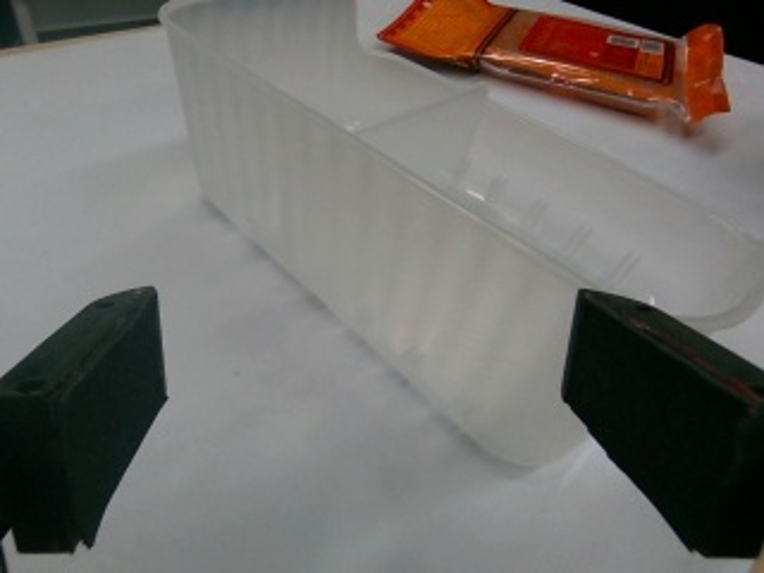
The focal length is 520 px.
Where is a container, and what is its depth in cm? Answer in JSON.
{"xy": [440, 213], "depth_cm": 14.2}
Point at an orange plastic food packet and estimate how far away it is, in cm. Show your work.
Location: (648, 75)
Endpoints: (384, 41), (721, 76)
Span in pixels = sqrt((721 - 384)**2 + (76 - 41)**2) = 339 px
True span ~ 25.2 cm
Depth = focal length * true span / span in pixels = 520 * 25.2 / 339 = 38.7 cm
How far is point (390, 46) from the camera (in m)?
0.45
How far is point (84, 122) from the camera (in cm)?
32.8
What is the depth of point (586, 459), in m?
0.19
